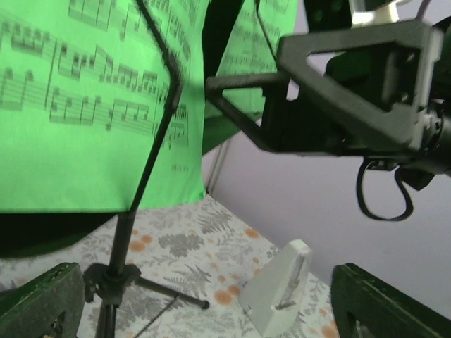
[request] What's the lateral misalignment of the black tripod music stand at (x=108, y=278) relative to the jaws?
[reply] Approximately 11.7cm left.
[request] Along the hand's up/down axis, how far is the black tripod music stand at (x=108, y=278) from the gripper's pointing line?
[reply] Target offset 20.2cm down.
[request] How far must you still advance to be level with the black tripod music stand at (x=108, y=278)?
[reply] 20.1cm along the approach axis.
